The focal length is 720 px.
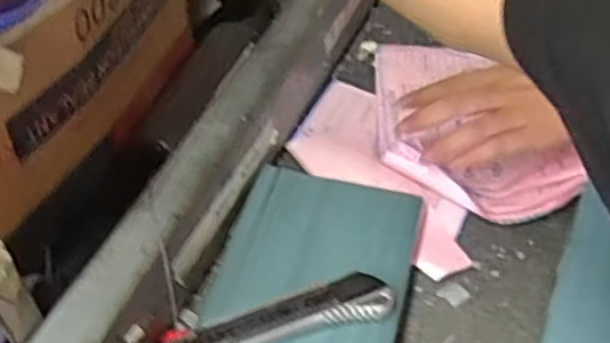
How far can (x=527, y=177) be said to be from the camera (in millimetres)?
556

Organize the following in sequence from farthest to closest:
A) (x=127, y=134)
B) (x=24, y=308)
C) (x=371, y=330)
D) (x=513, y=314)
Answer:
(x=127, y=134) > (x=513, y=314) > (x=371, y=330) > (x=24, y=308)

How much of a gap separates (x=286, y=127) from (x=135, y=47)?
5.59 inches

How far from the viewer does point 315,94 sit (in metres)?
0.670

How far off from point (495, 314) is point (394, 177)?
0.137 m

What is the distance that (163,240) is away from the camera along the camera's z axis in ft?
1.538

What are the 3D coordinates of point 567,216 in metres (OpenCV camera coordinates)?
(0.196, 0.034, 0.545)

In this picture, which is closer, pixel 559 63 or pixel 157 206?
pixel 559 63

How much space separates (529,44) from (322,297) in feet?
0.766

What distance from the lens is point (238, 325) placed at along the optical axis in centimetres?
45.4

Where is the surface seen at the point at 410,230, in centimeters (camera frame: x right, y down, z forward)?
(8.0, 4.4, 54.9)

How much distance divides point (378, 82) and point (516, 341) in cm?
27.1

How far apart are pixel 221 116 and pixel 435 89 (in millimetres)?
162

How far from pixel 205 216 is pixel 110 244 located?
7.2cm

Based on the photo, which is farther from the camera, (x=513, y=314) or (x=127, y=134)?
(x=127, y=134)

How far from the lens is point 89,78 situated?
0.494 metres

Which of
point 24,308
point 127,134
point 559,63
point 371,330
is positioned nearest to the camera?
point 559,63

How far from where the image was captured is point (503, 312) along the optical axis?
1.686 ft

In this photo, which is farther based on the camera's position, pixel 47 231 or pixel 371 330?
pixel 47 231

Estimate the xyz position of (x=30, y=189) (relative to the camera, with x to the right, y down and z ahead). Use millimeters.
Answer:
(-180, 12, 469)

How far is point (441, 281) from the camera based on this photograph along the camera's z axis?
0.530 meters

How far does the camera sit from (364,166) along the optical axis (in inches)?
23.64

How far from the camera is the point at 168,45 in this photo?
0.595 m
